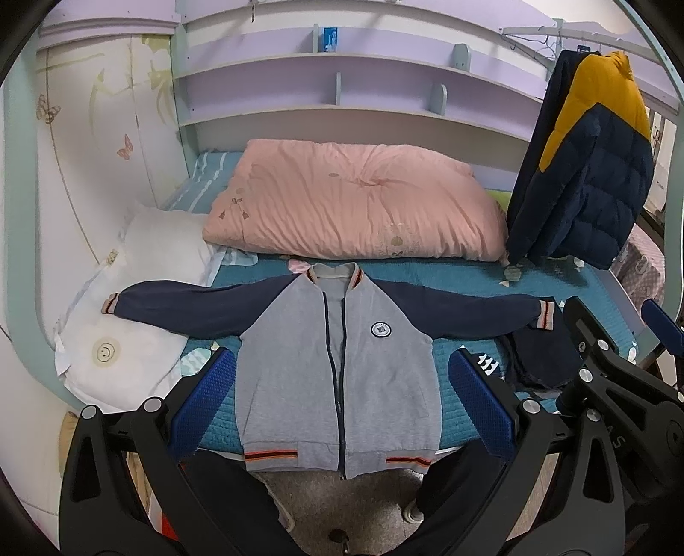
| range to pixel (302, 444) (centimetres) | 42 |
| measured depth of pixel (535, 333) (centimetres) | 54 |
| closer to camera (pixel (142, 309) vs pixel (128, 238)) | pixel (142, 309) |
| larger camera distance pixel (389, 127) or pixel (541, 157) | pixel (389, 127) |
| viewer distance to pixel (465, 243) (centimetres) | 71 |
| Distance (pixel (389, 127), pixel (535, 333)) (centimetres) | 96 |
